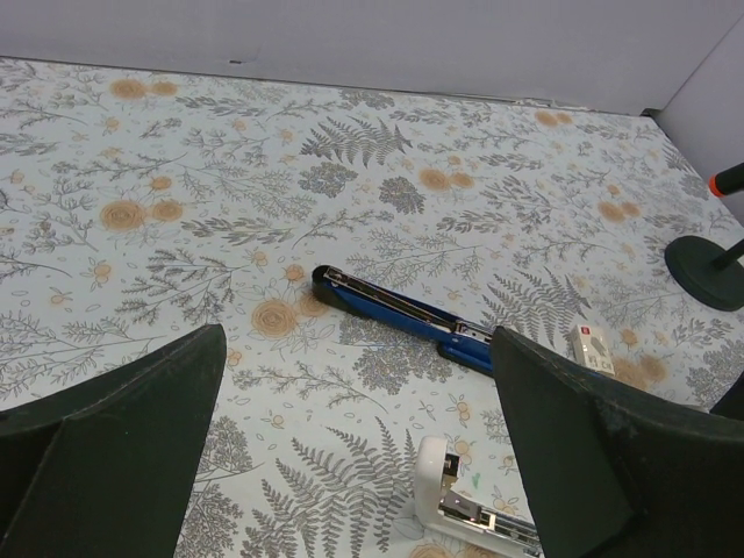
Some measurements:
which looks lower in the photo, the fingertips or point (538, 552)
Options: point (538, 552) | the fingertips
point (538, 552)
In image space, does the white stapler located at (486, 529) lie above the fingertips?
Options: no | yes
no
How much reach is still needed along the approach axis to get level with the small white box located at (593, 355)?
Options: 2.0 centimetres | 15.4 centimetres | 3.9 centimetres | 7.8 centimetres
15.4 centimetres
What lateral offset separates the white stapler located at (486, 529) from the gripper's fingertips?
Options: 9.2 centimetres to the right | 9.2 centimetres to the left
9.2 centimetres to the right
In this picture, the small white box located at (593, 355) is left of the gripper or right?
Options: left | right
right
